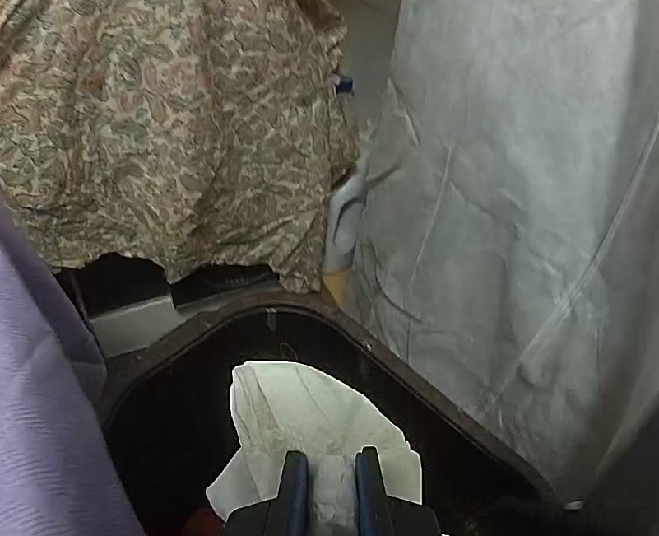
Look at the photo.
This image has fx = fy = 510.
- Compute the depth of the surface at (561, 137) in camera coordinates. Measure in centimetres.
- 35.9 centimetres
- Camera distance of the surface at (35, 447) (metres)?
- 0.113 metres
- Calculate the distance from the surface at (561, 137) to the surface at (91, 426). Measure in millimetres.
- 369 millimetres
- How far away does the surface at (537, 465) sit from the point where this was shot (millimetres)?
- 465 millimetres
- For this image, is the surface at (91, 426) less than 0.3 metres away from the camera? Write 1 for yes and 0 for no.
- 1
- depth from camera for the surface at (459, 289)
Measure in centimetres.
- 49.3 centimetres
